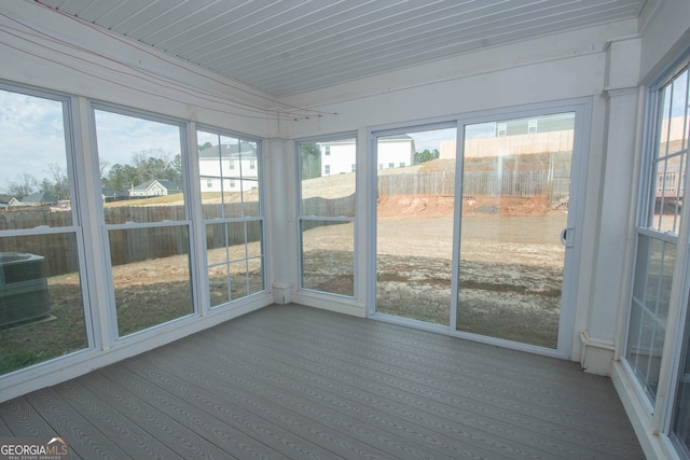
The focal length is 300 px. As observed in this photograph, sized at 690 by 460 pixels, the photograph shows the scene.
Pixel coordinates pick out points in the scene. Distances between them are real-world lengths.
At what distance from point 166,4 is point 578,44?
10.6 feet

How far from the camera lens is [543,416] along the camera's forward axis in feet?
6.48

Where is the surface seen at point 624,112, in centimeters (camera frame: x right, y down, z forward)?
(211, -89, 225)

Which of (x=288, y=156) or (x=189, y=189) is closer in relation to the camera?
(x=189, y=189)

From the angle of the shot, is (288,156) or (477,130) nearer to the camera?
(477,130)

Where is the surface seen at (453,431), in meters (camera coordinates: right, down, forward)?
(0.68, 1.26, 1.86)

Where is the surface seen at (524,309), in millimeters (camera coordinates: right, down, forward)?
(1784, 793, 2959)

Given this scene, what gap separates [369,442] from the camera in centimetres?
178

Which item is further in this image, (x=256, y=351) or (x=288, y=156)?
(x=288, y=156)

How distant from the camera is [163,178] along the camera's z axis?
9.86 feet

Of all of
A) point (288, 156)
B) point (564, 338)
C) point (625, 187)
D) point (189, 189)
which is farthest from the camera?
point (288, 156)

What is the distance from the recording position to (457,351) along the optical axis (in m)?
2.85

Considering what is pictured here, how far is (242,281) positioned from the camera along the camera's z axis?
12.7 ft

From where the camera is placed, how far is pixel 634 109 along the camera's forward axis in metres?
2.21

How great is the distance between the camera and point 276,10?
2.20m

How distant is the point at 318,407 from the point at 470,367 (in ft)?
4.46

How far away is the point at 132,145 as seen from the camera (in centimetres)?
276

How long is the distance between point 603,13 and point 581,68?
37cm

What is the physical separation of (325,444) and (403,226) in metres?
2.33

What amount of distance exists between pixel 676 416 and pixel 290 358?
2539 millimetres

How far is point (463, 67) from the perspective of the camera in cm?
291

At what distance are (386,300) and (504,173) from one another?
1956mm

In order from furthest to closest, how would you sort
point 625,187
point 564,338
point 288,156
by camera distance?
point 288,156, point 564,338, point 625,187
